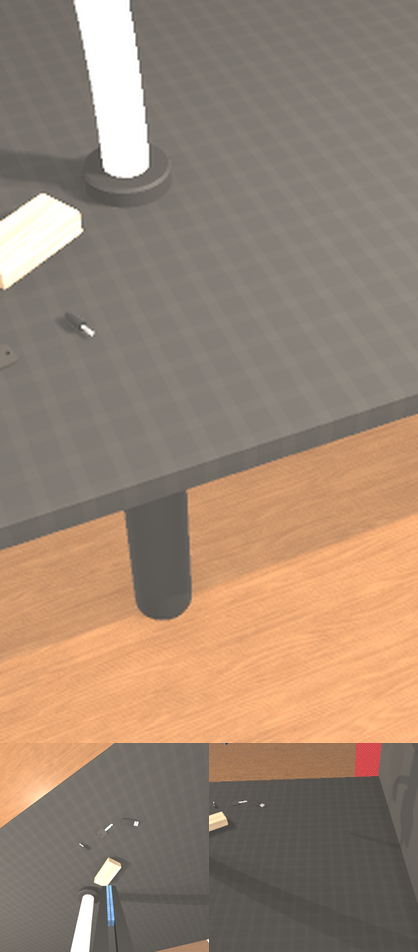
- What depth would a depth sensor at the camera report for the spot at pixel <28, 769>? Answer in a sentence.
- The range from the camera to the spot at pixel <28, 769> is 90.1 centimetres.
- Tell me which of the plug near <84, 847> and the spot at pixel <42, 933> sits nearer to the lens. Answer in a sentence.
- Depth-wise, of the plug near <84, 847> and the spot at pixel <42, 933>, the nearer is the plug near <84, 847>.
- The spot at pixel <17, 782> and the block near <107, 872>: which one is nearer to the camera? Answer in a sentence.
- Between the spot at pixel <17, 782> and the block near <107, 872>, the one more in the foreground is the block near <107, 872>.
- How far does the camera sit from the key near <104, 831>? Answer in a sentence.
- From the look of it, the key near <104, 831> is 31.4 centimetres from the camera.
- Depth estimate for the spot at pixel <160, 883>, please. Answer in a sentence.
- The range from the camera to the spot at pixel <160, 883> is 40.3 centimetres.
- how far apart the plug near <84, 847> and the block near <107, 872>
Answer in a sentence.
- The distance from the plug near <84, 847> to the block near <107, 872> is 11.2 centimetres.
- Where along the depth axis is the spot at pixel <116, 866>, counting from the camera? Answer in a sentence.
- The distance from the camera to the spot at pixel <116, 866> is 34.0 centimetres.
